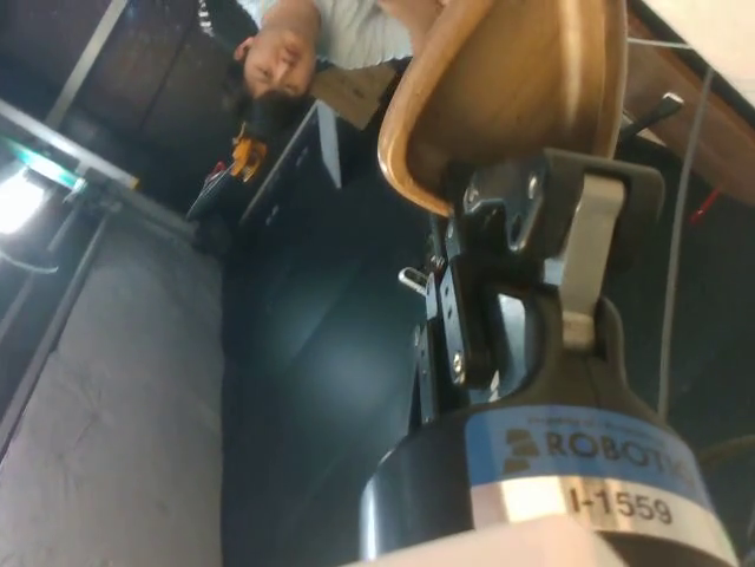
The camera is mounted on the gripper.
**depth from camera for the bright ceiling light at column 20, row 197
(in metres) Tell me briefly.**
Maybe 3.565 meters.

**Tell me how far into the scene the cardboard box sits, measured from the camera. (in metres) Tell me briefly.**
Roughly 3.188 meters.

